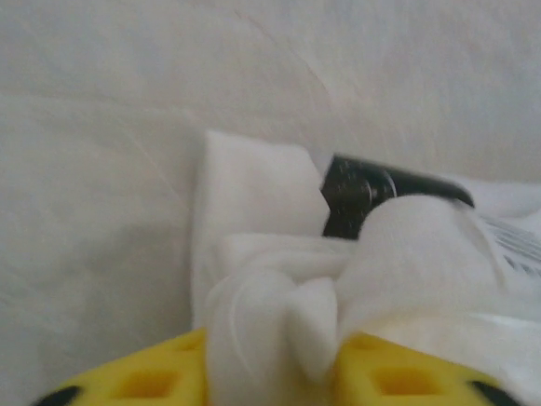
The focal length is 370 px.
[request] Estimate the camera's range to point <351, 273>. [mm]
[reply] Roughly 87 mm.
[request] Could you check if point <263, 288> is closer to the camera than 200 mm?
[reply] Yes.
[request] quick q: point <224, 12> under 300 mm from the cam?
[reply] Yes.
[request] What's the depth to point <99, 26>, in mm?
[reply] Roughly 127 mm.
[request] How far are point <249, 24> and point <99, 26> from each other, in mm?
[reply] Roughly 56 mm.
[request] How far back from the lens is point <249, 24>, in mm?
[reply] Roughly 148 mm.
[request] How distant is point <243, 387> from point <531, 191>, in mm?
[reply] Roughly 192 mm.
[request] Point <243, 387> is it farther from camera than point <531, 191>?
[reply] No.
